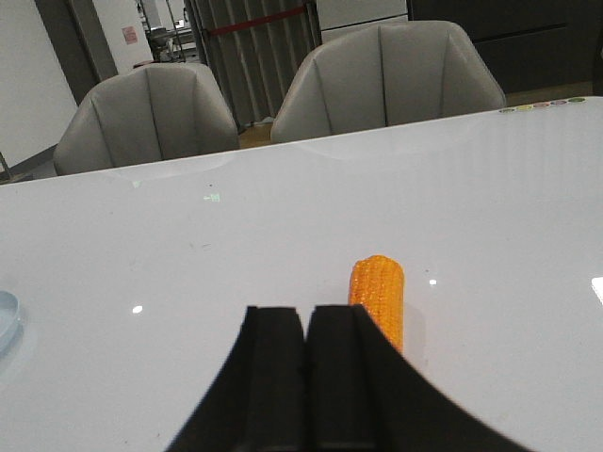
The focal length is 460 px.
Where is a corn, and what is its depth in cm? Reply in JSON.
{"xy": [379, 297], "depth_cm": 36.7}
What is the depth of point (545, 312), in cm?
36.8
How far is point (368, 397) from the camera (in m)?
0.085
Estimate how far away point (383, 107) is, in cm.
103.5
